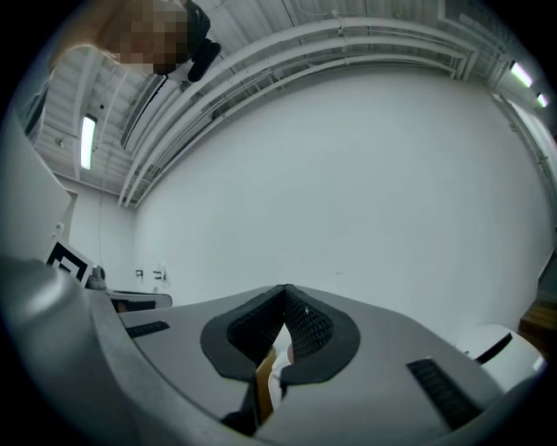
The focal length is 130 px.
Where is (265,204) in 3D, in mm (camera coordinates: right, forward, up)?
(-100, 751, 106)

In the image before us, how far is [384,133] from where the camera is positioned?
569 millimetres

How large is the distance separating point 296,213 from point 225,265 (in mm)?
541

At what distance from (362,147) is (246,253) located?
2.902 ft

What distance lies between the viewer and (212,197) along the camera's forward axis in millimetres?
960

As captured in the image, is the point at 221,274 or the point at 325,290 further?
the point at 221,274

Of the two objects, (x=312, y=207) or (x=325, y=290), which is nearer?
(x=325, y=290)

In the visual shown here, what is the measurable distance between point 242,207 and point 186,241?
65.6 centimetres

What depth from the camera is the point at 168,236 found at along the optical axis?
3.755 feet

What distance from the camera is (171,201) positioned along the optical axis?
127.3 centimetres

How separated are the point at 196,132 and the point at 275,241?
65.03 inches

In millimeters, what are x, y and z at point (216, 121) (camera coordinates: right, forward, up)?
(-694, 1079, 1048)

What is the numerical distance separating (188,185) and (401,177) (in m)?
1.71

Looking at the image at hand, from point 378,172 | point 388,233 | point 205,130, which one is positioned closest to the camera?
point 388,233

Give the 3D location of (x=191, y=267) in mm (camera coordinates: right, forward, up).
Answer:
(-743, 903, -365)

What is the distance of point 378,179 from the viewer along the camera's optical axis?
54.5 centimetres

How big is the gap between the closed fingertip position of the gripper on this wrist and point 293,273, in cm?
53.6

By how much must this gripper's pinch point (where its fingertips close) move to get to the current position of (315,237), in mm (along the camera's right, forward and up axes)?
(158, 498, -16)

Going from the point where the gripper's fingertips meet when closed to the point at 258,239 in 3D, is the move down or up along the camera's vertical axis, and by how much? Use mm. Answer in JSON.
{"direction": "down", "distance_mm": 39}

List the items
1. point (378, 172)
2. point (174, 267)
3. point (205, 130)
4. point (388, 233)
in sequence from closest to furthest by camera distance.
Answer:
point (388, 233) < point (378, 172) < point (174, 267) < point (205, 130)

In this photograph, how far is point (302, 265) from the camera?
598mm

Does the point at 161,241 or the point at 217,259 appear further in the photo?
the point at 161,241

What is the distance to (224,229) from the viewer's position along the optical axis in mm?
836

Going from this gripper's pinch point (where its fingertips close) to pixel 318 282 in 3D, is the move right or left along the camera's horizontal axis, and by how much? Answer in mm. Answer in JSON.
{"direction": "right", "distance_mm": 168}

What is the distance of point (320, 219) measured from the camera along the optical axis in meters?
0.61

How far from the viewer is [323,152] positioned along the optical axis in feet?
2.25

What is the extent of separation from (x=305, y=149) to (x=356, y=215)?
49.2cm
